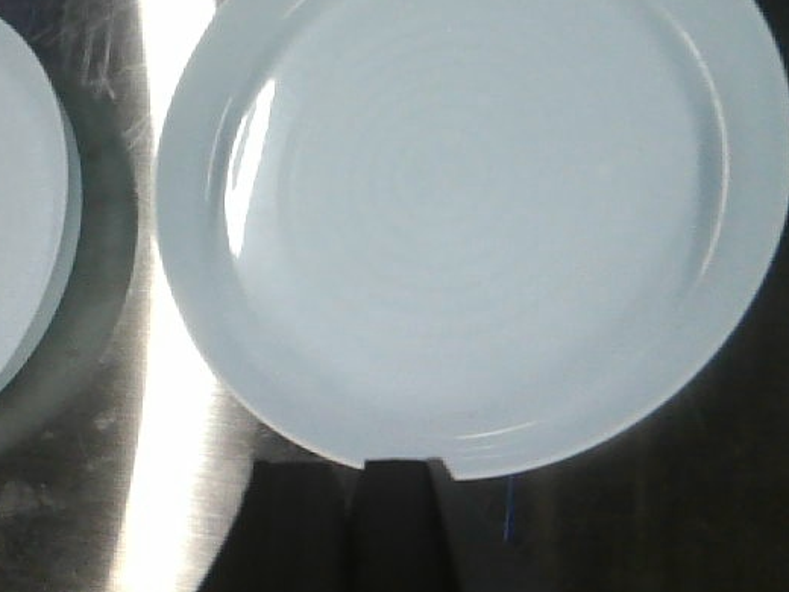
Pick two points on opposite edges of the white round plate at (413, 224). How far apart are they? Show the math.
True span ≈ 18.5 cm
Edge pixels: (160, 224), (782, 224)
Span in the image = 782 − 160 = 622 px
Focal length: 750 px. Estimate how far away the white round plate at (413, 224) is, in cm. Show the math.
Depth = focal length × true span / span in the image = 750 × 18.5 / 622 = 22.3 cm
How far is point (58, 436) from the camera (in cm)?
26.6
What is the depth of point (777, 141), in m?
0.20
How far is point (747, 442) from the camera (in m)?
0.20
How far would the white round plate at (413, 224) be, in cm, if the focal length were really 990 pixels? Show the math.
Depth = focal length × true span / span in the image = 990 × 18.5 / 622 = 29.4 cm
